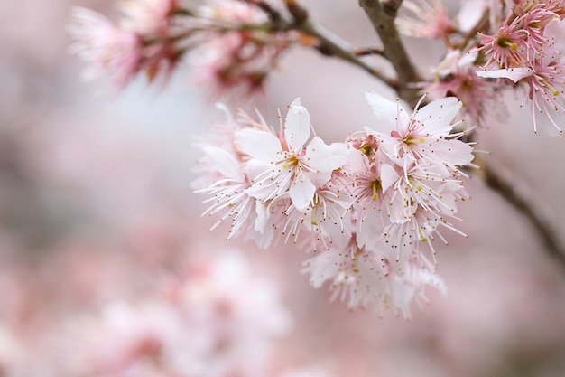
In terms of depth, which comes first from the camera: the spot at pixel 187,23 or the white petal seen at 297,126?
The white petal seen at 297,126.
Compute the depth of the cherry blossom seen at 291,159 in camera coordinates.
~274 mm.
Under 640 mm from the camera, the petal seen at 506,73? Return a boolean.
True
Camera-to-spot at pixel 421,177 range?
~267 mm.
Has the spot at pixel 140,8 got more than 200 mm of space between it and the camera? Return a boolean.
True
